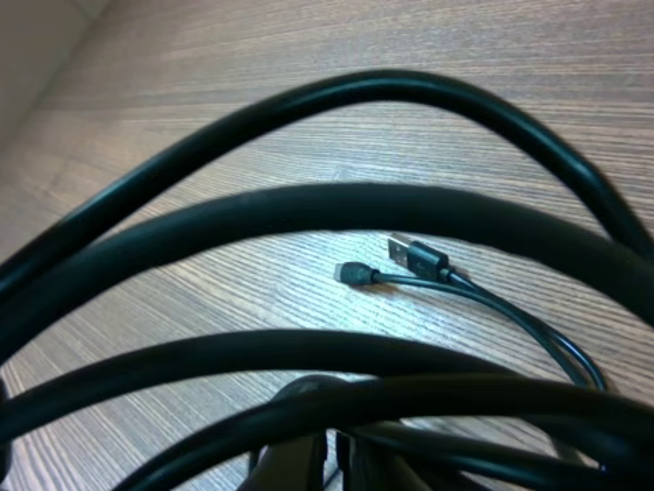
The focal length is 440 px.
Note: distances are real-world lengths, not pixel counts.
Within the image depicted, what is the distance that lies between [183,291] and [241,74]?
183 millimetres

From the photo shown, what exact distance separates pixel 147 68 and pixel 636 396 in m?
0.495

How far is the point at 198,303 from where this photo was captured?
0.844 feet

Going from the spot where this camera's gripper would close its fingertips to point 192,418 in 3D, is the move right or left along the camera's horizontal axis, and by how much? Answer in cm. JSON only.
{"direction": "left", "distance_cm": 6.9}

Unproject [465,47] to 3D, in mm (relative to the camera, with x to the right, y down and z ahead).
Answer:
(74, -106, 232)

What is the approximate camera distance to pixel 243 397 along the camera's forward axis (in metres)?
0.210

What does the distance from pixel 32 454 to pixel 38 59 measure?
0.576 metres

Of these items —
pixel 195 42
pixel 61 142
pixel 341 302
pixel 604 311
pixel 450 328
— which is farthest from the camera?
pixel 61 142

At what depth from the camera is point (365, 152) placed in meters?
0.238

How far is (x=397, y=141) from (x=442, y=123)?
24 millimetres

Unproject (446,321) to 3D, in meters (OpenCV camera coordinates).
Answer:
(0.047, 0.030, 0.173)

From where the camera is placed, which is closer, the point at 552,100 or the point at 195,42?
the point at 552,100

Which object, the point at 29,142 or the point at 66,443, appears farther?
the point at 29,142

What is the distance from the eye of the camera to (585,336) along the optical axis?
145 millimetres

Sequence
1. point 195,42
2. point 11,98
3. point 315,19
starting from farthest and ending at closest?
point 11,98 → point 195,42 → point 315,19

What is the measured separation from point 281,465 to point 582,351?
12.2cm

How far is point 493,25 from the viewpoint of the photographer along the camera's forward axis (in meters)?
0.228

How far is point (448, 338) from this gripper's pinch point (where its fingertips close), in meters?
0.087

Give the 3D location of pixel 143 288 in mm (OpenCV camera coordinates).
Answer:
(-121, 28, 294)

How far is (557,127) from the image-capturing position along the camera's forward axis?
18.3cm

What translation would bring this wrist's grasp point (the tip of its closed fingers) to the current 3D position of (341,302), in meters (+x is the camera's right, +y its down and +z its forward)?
(0.005, -0.009, 0.109)

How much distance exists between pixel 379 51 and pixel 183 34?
277mm

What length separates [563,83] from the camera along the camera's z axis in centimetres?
19.1

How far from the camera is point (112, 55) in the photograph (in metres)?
0.552

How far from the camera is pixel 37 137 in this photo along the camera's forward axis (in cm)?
56.8

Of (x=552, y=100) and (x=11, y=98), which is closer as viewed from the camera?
(x=552, y=100)

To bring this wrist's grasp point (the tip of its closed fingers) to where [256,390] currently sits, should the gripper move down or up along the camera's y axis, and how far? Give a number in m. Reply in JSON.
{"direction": "down", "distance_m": 0.033}
